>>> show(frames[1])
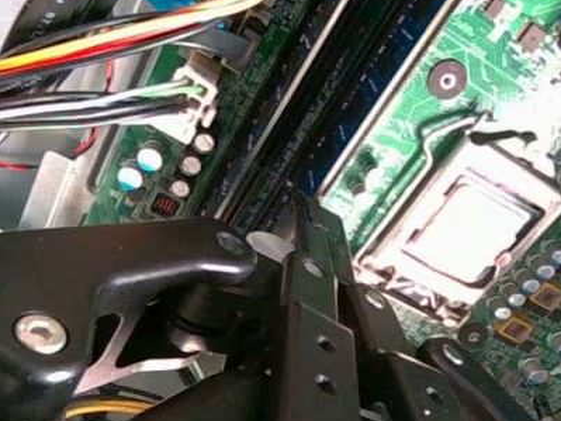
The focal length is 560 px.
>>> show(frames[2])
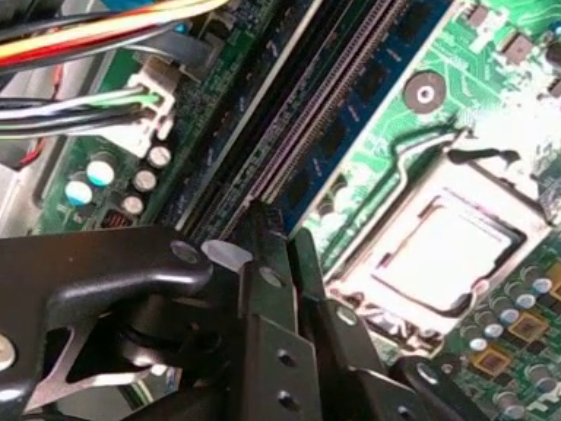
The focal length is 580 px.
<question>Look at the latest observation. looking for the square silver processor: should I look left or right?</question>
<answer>Right</answer>
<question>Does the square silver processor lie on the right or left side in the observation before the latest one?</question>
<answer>Right</answer>
